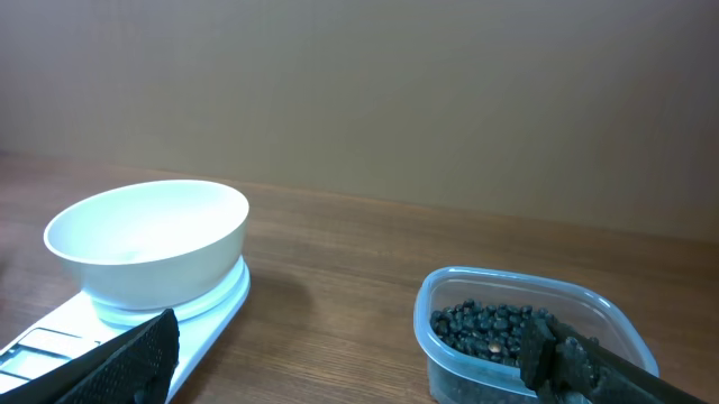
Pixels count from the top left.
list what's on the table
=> white bowl, scale, clear plastic tub, black beans
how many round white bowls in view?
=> just one
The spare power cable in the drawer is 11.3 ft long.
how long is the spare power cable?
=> 11.3 ft
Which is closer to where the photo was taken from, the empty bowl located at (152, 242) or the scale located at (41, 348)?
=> The scale.
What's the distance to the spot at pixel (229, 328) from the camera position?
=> 351 mm.
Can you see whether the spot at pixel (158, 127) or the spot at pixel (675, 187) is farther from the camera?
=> The spot at pixel (158, 127).
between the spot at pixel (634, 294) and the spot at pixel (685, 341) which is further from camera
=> The spot at pixel (634, 294).
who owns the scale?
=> Can't tell who owns it from a photo.
